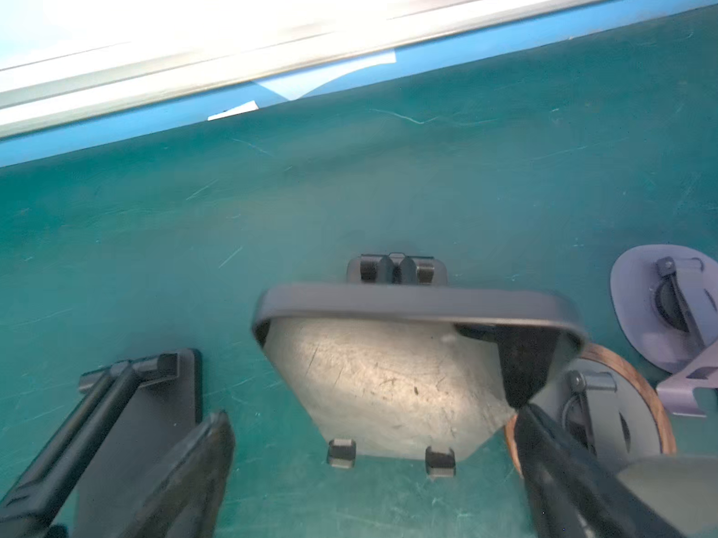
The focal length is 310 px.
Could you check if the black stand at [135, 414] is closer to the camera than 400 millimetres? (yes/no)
Yes.
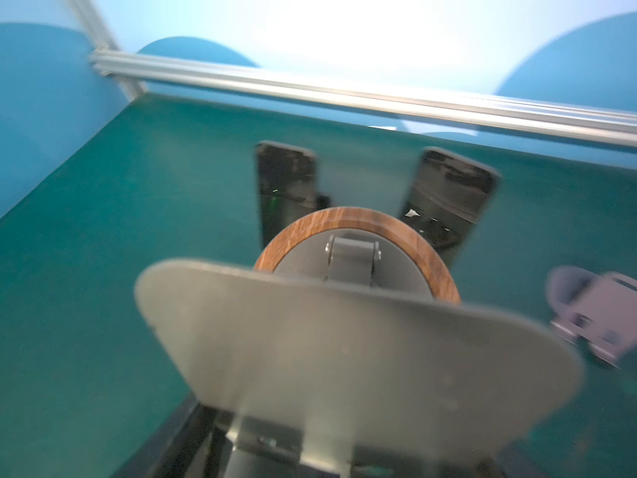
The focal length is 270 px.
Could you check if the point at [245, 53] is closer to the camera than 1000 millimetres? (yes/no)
Yes.
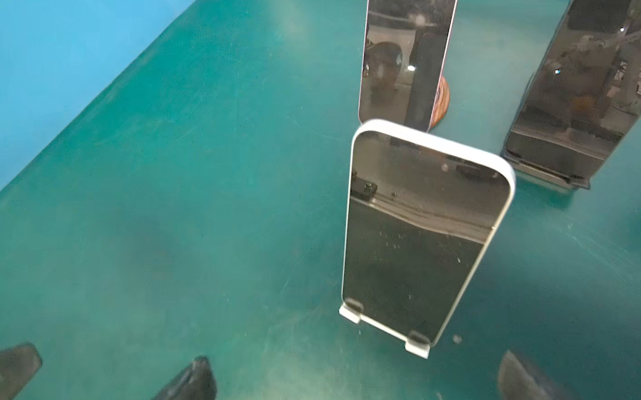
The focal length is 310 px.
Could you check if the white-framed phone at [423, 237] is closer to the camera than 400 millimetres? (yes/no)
Yes.
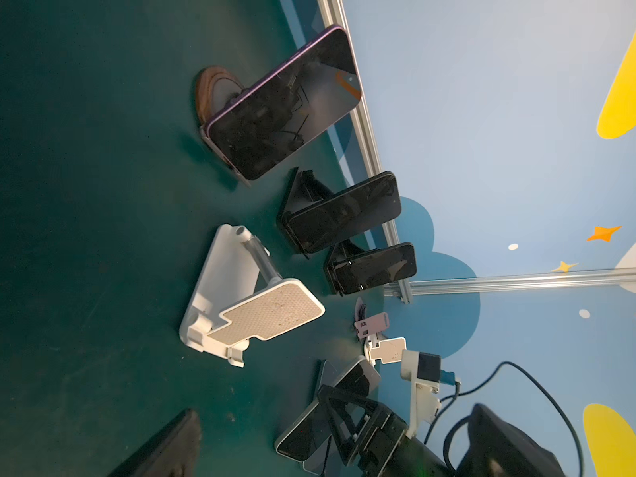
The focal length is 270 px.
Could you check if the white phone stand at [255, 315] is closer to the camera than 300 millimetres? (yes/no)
Yes.
